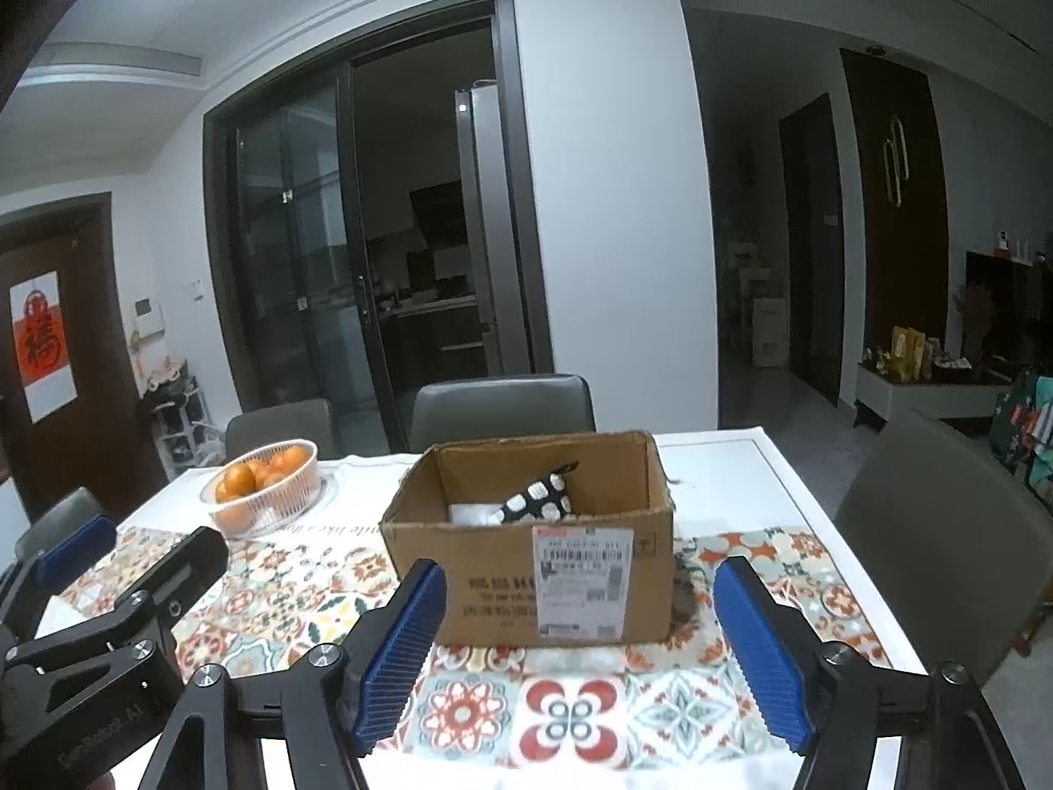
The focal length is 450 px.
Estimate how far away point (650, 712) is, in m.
0.311
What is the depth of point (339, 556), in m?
0.543
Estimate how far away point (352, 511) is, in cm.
65.2
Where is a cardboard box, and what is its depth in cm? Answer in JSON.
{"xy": [529, 567], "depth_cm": 33.7}
